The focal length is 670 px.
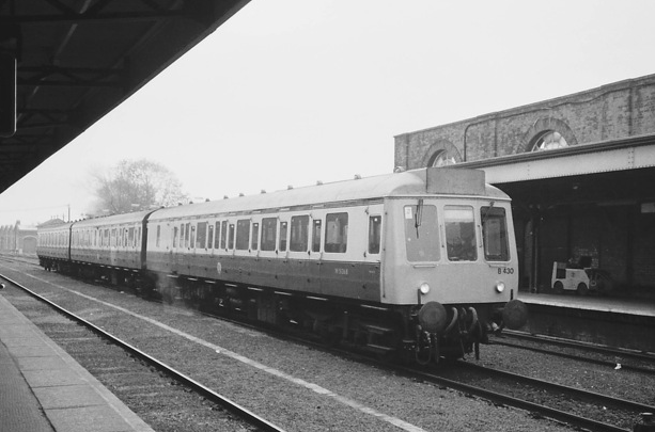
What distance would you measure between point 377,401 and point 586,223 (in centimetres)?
1646

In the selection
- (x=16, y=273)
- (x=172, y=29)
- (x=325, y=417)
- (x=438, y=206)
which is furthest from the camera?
(x=16, y=273)

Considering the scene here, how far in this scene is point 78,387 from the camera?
750 centimetres

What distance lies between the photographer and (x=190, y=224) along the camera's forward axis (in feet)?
64.0

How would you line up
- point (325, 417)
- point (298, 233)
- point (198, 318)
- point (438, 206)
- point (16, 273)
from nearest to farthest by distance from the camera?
point (325, 417) → point (438, 206) → point (298, 233) → point (198, 318) → point (16, 273)

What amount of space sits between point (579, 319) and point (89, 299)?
51.4 feet

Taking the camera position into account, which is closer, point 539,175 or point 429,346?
point 429,346

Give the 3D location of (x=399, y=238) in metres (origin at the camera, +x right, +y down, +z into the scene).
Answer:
(1.07, 0.34, 9.97)

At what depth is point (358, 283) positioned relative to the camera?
10656mm

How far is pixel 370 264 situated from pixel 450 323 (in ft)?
5.01

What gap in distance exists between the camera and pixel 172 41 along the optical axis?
28.3ft

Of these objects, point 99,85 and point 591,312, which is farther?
point 591,312

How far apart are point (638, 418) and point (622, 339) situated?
748 cm

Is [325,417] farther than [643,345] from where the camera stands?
No

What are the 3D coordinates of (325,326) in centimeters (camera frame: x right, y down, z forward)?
(-4, 208, 1242)

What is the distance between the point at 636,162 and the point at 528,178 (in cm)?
308

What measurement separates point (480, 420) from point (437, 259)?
3281 mm

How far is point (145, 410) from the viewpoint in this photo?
762cm

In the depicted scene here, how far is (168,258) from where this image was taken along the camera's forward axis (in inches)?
833

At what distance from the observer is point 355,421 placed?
712 centimetres

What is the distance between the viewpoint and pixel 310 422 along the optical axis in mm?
7082

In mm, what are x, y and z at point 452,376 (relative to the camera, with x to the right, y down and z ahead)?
(1861, 2387, 9860)

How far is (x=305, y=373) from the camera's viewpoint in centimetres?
983
